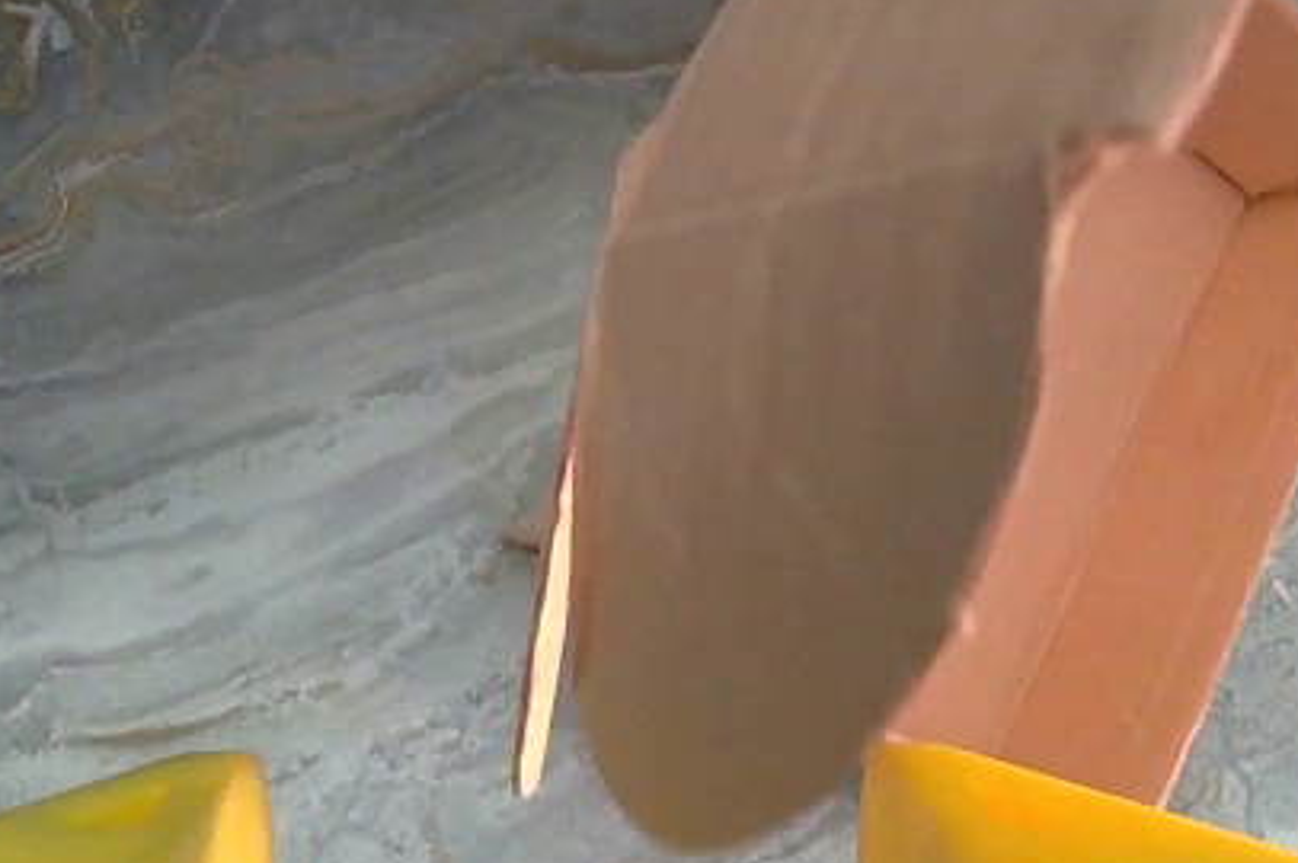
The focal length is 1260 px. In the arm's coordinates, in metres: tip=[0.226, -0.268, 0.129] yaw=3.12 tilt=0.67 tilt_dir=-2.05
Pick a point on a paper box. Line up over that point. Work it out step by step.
Paper box: pixel (1015, 209)
Spot straight below the gripper: (560, 819)
Error right in the image: about 0.001 m
Error up in the image: about 0.034 m
Image right, in the arm's axes = (cos(yaw), sin(yaw)) = (cos(3.12), sin(3.12)) = (-1.000, 0.022)
Image up, in the arm's axes = (-sin(yaw), cos(yaw)) = (-0.022, -1.000)
Move = error right * image right + error up * image up = 0.001 * (-1.000, 0.022) + 0.034 * (-0.022, -1.000) = (-0.002, -0.034) m
Target = tip + move = (0.226, -0.268) + (-0.002, -0.034) = (0.224, -0.302) m
Length of the move = sqrt((-0.002)^2 + (-0.034)^2) = 0.034 m
Lined up to begin with (within 0.02 m)? 0.034 >= 0.02, so no
